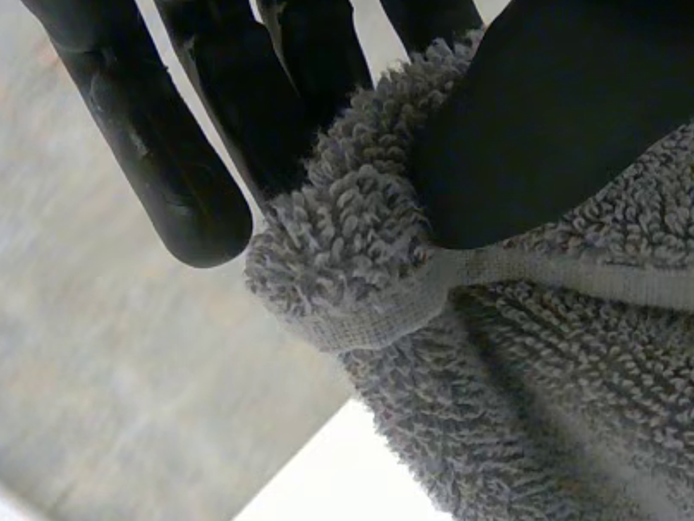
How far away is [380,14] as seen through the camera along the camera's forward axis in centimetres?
62.0

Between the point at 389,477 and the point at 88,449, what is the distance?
1.048ft

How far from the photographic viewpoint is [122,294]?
0.628 m

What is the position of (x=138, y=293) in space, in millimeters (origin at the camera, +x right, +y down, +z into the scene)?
(-190, 30, 629)

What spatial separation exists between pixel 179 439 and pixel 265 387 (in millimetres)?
94

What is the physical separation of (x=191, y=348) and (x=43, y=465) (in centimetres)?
17.4

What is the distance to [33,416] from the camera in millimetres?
635

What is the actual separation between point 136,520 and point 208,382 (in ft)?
0.500

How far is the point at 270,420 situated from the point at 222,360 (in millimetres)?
76

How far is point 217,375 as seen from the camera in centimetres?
64.9

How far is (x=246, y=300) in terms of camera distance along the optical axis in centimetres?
64.0

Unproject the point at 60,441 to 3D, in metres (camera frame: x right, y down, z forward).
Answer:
(-0.265, 0.168, 0.641)

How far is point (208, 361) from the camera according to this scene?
646 mm

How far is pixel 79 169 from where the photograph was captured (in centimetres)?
60.7

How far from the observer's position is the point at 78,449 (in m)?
0.644

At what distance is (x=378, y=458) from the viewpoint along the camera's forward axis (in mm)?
514

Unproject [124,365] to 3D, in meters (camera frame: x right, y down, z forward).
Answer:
(-0.205, 0.097, 0.637)
